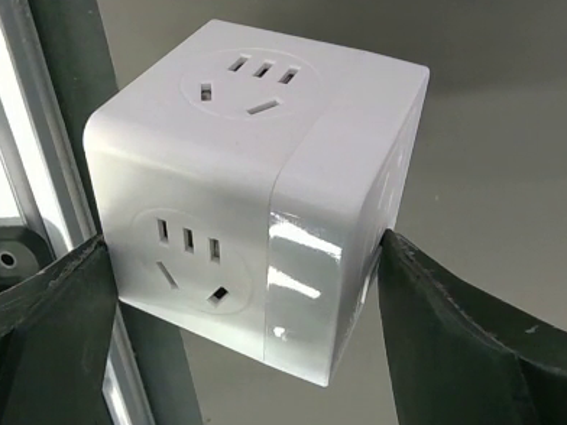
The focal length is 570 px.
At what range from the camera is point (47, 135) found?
0.21 m

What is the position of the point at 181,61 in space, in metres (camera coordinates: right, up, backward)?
(-0.024, 0.036, -0.132)

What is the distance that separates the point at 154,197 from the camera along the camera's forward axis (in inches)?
4.57

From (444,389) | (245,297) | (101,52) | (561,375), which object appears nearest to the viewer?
(561,375)

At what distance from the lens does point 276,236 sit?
11.1 centimetres

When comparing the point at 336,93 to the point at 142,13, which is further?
the point at 142,13

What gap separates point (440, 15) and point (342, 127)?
0.07 metres

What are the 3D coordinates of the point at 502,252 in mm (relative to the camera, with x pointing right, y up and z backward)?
(76, -14, -204)

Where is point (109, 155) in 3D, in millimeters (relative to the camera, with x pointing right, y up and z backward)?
(-36, 12, -113)

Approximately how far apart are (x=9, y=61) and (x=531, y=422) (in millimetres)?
198

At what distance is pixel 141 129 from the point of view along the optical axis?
112 millimetres

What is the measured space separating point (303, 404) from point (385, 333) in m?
0.14

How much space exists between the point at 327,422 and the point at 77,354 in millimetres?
179

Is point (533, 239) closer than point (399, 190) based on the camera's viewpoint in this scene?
No

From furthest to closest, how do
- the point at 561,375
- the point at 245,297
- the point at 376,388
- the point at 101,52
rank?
the point at 376,388 > the point at 101,52 > the point at 245,297 > the point at 561,375

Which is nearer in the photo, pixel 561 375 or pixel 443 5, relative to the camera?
pixel 561 375

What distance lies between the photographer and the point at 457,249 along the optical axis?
0.679ft

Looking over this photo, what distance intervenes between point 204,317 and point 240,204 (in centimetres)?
3.8

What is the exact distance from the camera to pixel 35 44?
199 millimetres

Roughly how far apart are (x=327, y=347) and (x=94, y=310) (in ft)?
0.17

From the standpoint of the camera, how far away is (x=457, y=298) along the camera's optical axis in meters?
0.10

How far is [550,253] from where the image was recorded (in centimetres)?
20.1

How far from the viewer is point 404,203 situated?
0.660 ft
